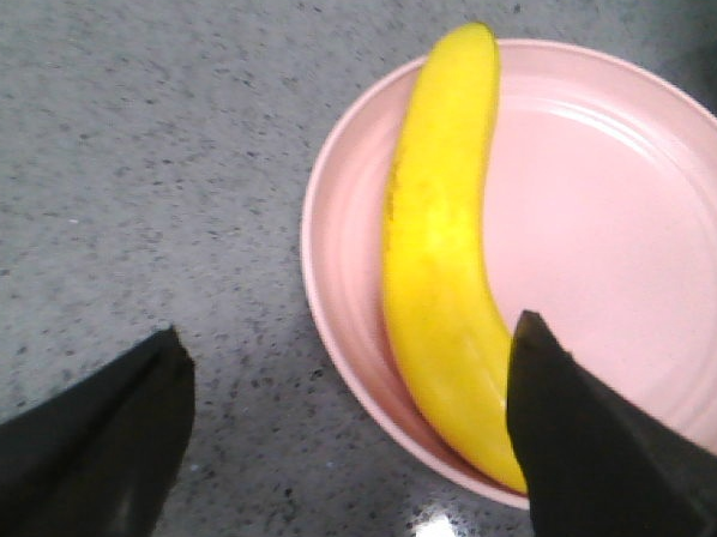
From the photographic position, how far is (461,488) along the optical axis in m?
0.217

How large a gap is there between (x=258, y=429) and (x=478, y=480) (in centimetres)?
8.1

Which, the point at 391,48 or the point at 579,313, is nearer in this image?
the point at 579,313

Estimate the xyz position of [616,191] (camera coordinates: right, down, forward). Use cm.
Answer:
(11.7, -3.5, 26.4)

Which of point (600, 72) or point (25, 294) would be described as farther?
point (600, 72)

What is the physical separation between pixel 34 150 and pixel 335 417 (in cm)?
17.4

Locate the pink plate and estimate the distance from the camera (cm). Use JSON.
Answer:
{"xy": [606, 211], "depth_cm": 26.1}

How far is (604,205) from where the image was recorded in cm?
26.2

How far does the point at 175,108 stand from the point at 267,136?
0.045 metres

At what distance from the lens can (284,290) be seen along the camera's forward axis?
0.794 feet

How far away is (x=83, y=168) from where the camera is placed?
0.257 m

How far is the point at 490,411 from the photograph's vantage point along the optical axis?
0.190 meters

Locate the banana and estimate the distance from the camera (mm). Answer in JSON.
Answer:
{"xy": [443, 259], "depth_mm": 205}

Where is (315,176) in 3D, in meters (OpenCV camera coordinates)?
(-0.017, -0.037, 0.233)

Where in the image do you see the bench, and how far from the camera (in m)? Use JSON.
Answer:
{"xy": [138, 163], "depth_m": 0.260}

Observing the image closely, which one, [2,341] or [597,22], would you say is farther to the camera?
[597,22]

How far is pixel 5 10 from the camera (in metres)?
0.289

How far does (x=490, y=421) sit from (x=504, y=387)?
11 mm

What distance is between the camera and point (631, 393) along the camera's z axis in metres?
0.231

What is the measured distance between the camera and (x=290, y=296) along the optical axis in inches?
9.50
